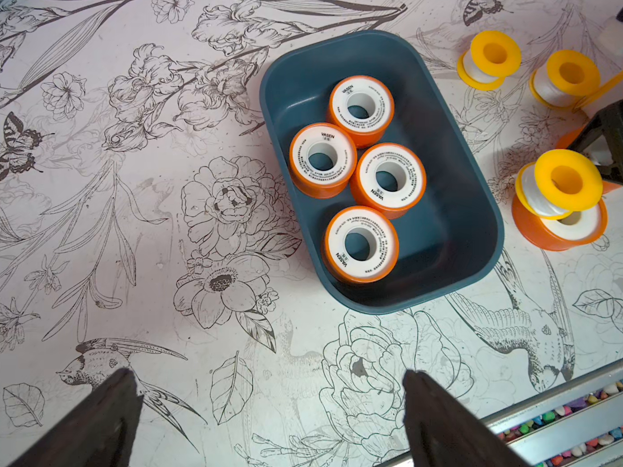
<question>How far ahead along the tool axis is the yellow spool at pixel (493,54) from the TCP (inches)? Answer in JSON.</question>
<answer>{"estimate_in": 13.2}</answer>
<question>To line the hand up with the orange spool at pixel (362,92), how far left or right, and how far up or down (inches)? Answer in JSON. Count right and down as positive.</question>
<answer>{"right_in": 3.9, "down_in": -2.1}</answer>
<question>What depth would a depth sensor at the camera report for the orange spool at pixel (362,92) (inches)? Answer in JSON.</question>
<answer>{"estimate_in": 13.1}</answer>
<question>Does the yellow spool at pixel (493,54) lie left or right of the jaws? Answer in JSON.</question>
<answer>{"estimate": "right"}</answer>
